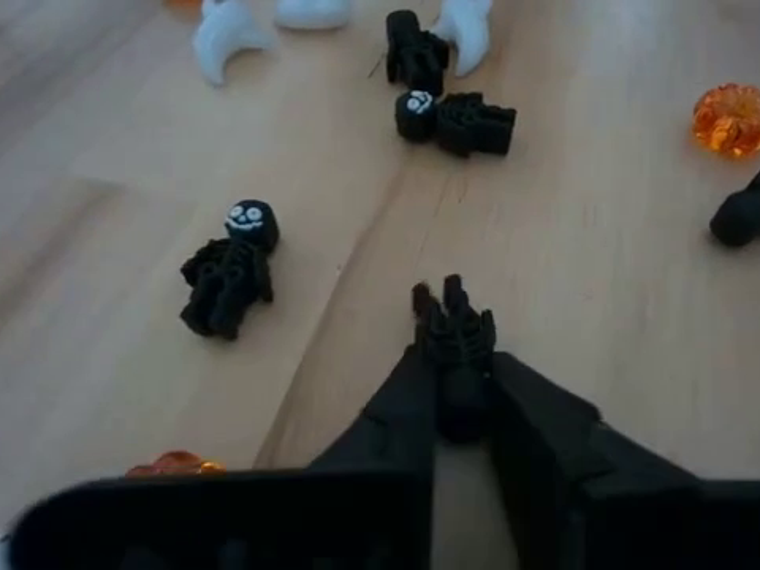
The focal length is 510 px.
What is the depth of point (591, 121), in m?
0.139
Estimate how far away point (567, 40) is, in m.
0.153
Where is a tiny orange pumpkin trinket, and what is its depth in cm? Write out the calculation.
Pixel: (737, 116)
Endpoints: (733, 155), (740, 86)
Size in pixels = √((740 − 733)² + (155 − 86)²) = 69 px
True size ≈ 1.9 cm
Depth = focal length × true size ÷ size in pixels = 510 × 1.9 ÷ 69 = 14.0 cm
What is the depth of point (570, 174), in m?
0.130
